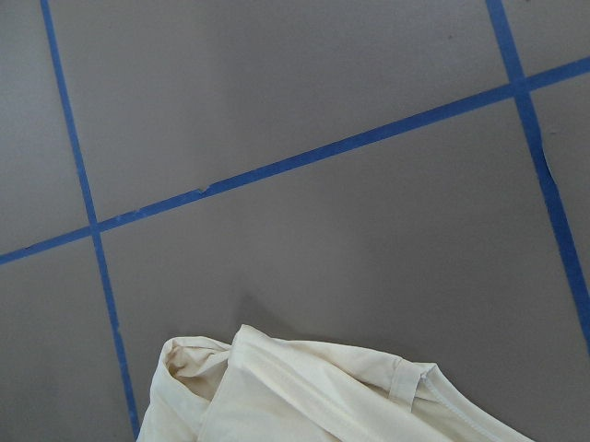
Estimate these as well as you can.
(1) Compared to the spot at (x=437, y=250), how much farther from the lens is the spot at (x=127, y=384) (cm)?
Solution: Relative to the spot at (x=437, y=250), the spot at (x=127, y=384) is further back by 9.5 cm.
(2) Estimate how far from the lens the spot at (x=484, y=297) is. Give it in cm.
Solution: The camera sees the spot at (x=484, y=297) at a depth of 30.6 cm.
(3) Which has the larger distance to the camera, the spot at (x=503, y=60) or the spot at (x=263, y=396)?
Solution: Between the spot at (x=503, y=60) and the spot at (x=263, y=396), the greater distance from the camera belongs to the spot at (x=263, y=396).
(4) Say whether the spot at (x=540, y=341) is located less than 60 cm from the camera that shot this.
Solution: Yes.
